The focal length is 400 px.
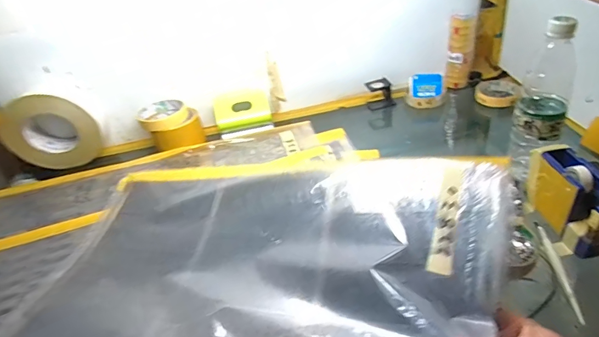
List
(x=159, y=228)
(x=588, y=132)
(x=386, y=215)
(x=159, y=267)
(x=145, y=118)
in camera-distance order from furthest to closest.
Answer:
(x=145, y=118) → (x=588, y=132) → (x=159, y=228) → (x=159, y=267) → (x=386, y=215)

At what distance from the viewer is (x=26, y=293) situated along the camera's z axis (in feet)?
1.753

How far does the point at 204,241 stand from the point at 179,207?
0.091 m

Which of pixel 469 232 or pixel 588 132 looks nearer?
pixel 469 232

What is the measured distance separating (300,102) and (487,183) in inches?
30.46

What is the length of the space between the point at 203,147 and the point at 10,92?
330 millimetres

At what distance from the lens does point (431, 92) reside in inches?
31.28

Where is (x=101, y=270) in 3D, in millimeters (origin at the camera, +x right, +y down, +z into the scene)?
(-243, 129, 533)

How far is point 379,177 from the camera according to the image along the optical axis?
16.82 inches

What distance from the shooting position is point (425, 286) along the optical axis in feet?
1.048

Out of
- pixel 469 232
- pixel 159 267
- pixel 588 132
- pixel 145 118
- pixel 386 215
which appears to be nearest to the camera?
pixel 469 232

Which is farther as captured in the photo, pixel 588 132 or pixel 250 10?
pixel 250 10

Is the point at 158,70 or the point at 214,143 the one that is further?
the point at 158,70

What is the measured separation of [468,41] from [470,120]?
26.1 cm

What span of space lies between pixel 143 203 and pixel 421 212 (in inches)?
16.02

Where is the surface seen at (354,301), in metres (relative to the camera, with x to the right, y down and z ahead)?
(0.054, 0.129, 0.376)

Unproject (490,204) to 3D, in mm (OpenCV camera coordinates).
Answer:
(178, 34, 346)

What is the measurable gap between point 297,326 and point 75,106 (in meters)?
0.579

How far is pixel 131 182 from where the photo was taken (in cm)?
63.8

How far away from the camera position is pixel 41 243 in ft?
2.002

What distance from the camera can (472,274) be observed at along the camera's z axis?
320 mm

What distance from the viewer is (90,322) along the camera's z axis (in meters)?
0.460

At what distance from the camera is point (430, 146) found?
0.963 m
